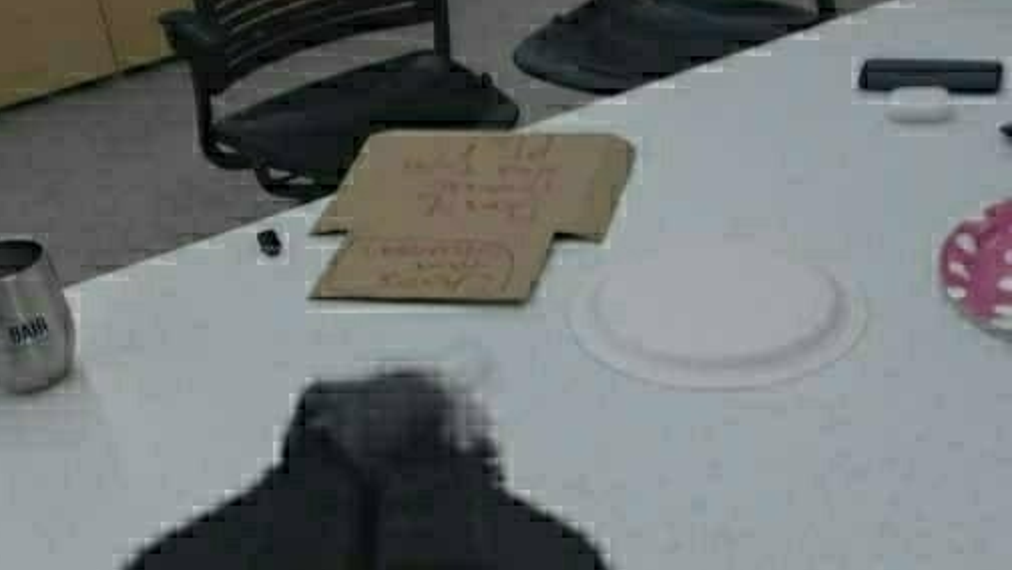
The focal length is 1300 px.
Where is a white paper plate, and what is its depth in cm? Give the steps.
Location: (723, 314)
Endpoints: (571, 315), (866, 315)
Apparent size = 866 - 571 = 295 px
Physical size ≈ 21.1 cm
Depth = focal length × physical size / apparent size = 1300 × 21.1 / 295 = 93.0 cm
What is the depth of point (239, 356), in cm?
99.3
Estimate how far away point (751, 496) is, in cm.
78.0
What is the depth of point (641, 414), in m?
0.86
